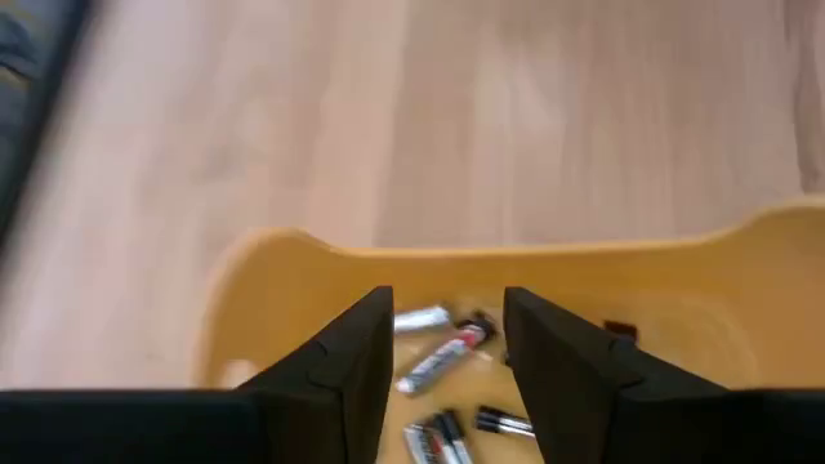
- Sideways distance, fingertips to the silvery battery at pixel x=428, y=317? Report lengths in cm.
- Left 0.5 centimetres
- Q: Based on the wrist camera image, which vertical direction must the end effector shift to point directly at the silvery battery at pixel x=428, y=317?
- Down
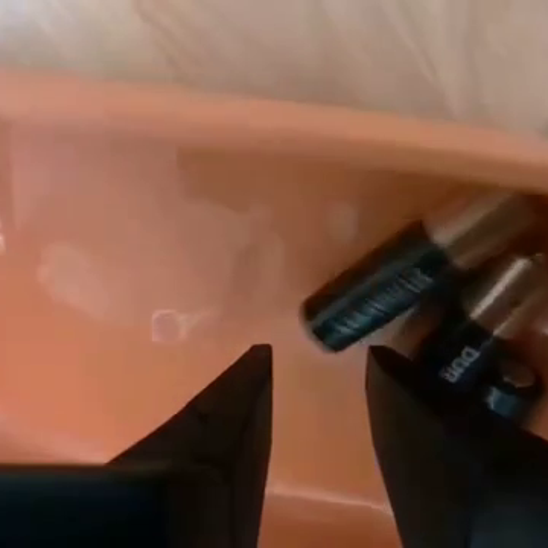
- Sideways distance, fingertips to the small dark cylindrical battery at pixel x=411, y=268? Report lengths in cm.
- Right 1.8 centimetres
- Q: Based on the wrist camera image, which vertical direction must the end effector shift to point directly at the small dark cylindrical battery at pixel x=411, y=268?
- Up
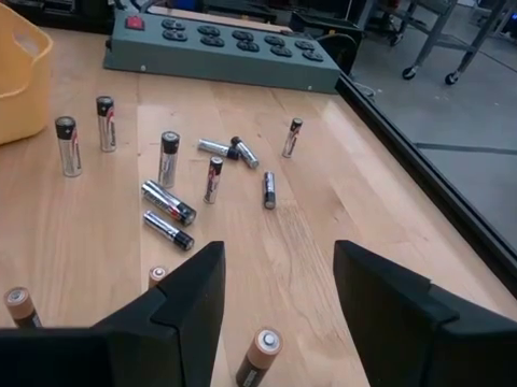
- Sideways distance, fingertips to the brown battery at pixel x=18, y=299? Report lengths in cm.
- Left 11.6 centimetres
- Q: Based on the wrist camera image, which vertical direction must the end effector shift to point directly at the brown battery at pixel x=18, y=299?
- Down
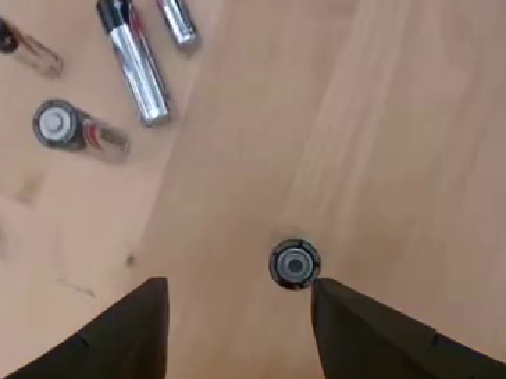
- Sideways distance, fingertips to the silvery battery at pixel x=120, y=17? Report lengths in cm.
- Left 4.1 centimetres
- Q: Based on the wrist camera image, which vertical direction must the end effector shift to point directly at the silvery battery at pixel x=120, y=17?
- Up
